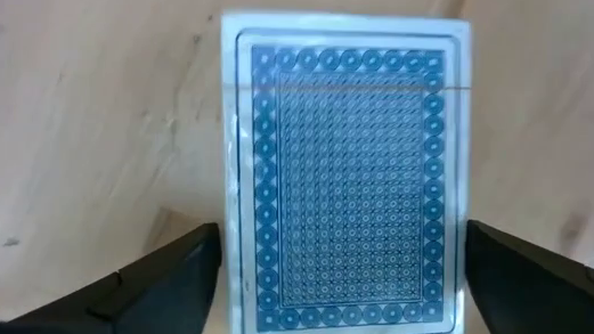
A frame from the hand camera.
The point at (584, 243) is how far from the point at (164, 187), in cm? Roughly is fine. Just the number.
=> 14
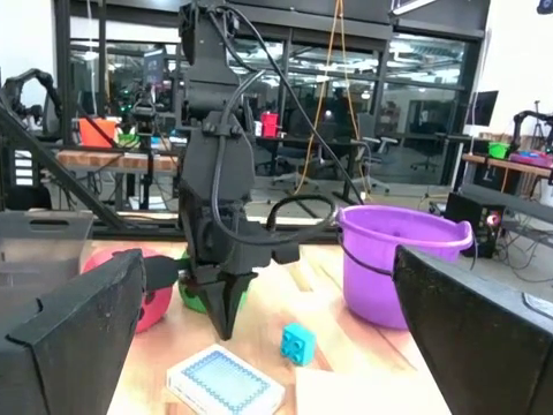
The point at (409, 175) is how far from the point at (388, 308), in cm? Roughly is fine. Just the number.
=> 525
